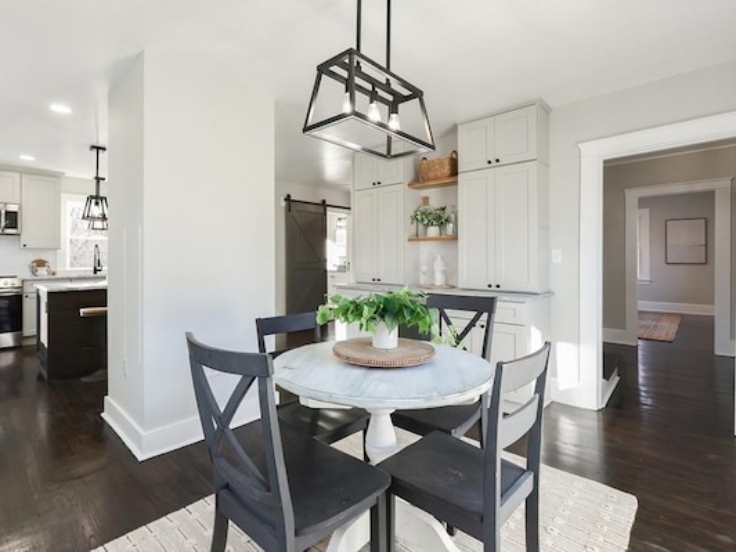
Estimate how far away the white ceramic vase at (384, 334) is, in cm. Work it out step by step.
Endpoints: (370, 335), (398, 335)
Actual span ≈ 12.2 cm
Span in pixels = 398 − 370 = 28 px
Focal length ≈ 400 px
Depth = focal length × actual span / span in pixels = 400 × 12.2 / 28 = 174.3 cm
